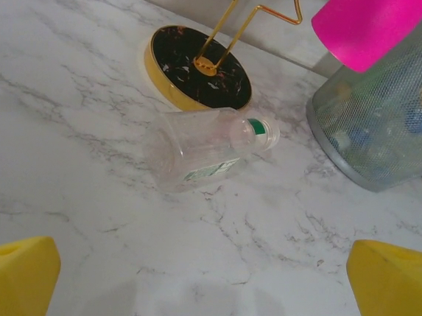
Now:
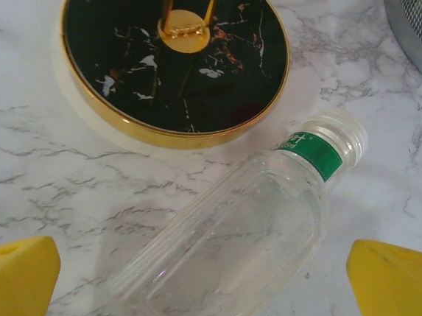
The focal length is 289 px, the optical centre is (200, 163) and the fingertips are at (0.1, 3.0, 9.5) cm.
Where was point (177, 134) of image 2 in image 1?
[191, 99]
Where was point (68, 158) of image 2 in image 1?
[133, 90]
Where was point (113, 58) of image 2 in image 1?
[170, 60]
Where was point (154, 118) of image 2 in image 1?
[182, 89]
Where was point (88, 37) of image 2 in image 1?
[162, 48]
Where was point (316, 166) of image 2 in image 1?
[253, 126]
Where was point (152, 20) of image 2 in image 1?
[192, 55]
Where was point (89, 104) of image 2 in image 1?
[150, 75]
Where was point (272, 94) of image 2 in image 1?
[238, 107]
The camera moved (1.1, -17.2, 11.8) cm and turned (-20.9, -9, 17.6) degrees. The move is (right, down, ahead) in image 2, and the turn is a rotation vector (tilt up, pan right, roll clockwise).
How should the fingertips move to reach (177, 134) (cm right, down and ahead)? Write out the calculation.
Match in image 1: (191, 99)
Lens distortion: small
Corrected for the turn = (191, 99) rotated by (20.9, 9, -17.6) degrees = (198, -26)
Parallax in y = -26 - 134 = -160 px
Pixels from centre = -26 - 163 = -189 px
Depth = (focal length * move down - pixels from centre * move ahead) / parallax = (289 * (-17.2) - (-189) * 11.8) / (-160) = (-4970.8 - (-2230.2)) / (-160) = -2740.6 / (-160) = 17.1 cm
Right of the camera = (x - centre x) * depth / focal length = (177 - 200) * 17.1 / 289 = -1.4 cm
Down from the camera = (y - centre y) * depth / focal length = (134 - 163) * 17.1 / 289 = -1.7 cm
Offset = (right, down, depth) - fingertips = (-1.4, -1.7, 17.1) - (0.1, 3.0, 9.5) = (-1.5, -4.7, 7.6) cm
Would the fingertips close on that exact spot? no
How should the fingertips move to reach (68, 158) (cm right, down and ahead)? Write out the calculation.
Match in image 1: (133, 90)
Lens distortion: small
Corrected for the turn = (133, 90) rotated by (20.9, 9, -17.6) degrees = (134, -11)
Parallax in y = -11 - 158 = -169 px
Pixels from centre = -11 - 163 = -174 px
Depth = (focal length * move down - pixels from centre * move ahead) / parallax = (289 * (-17.2) - (-174) * 11.8) / (-169) = (-4970.8 - (-2053.2)) / (-169) = -2917.6 / (-169) = 17.3 cm
Right of the camera = (x - centre x) * depth / focal length = (68 - 200) * 17.3 / 289 = -7.9 cm
Down from the camera = (y - centre y) * depth / focal length = (158 - 163) * 17.3 / 289 = -0.3 cm
Offset = (right, down, depth) - fingertips = (-7.9, -0.3, 17.3) - (0.1, 3.0, 9.5) = (-8.0, -3.3, 7.8) cm
Would the fingertips close on that exact spot? no
